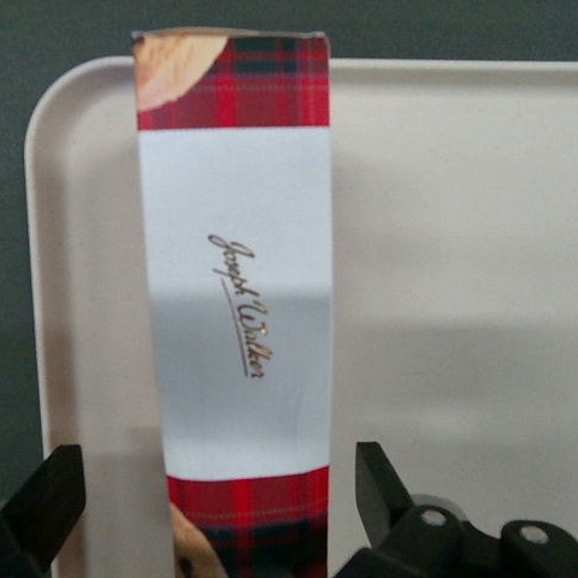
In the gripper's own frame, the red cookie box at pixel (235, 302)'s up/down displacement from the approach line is 6.1 centimeters up.
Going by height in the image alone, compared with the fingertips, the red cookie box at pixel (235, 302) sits higher.
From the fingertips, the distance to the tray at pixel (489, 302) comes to 12.0 centimeters.
